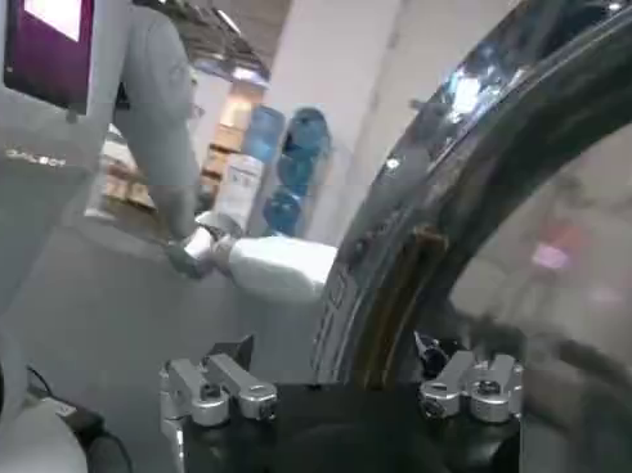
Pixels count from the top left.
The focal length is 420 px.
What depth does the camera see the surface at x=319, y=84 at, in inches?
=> around 139.1 inches
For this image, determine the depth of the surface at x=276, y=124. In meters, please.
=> around 3.327 meters
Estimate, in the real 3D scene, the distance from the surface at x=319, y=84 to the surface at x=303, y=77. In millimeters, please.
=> around 160 millimeters
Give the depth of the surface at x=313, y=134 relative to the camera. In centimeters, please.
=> around 309.9 centimeters
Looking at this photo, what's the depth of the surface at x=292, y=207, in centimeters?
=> around 313.9 centimeters
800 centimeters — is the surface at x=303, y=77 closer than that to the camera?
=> yes
